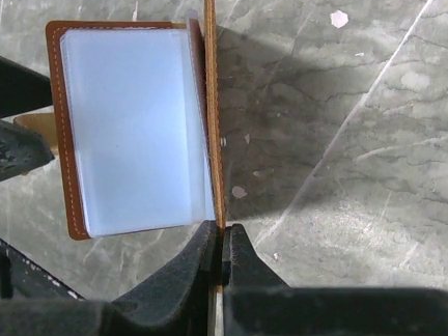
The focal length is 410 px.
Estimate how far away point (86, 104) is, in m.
0.172
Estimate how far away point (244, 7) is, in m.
0.188
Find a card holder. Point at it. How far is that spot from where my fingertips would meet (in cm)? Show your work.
Where the fingertips would meet: at (231, 226), depth ≈ 14.9 cm
Card holder: at (136, 101), depth ≈ 17.3 cm
Ahead = object depth − fingertip depth = 17.3 − 14.9 = 2.4 cm
Right of the fingertips ≈ -4.1 cm
Down from the fingertips ≈ -5.1 cm
Total distance = √(ahead² + right² + down²) = √(2.4² + (-4.1)² + (-5.1)²) = 7.0 cm
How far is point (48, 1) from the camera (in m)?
0.264
